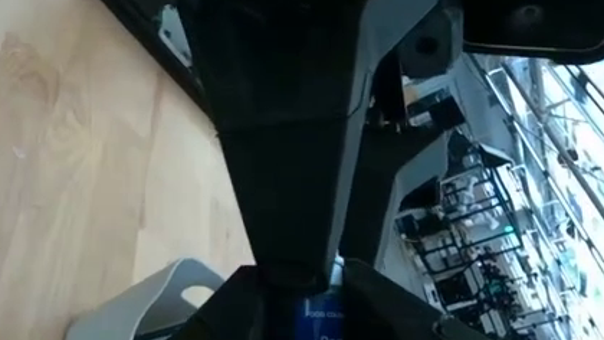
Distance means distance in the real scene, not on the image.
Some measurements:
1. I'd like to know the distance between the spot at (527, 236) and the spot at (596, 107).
distance from the spot at (527, 236) to the spot at (596, 107) is roughly 1282 millimetres
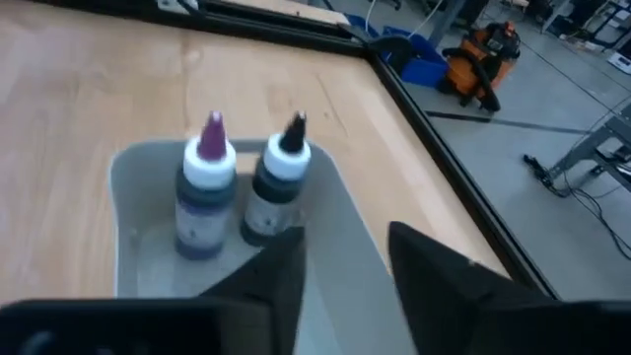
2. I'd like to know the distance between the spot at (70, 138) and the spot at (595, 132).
distance from the spot at (70, 138) to the spot at (595, 132) is roughly 2686 millimetres
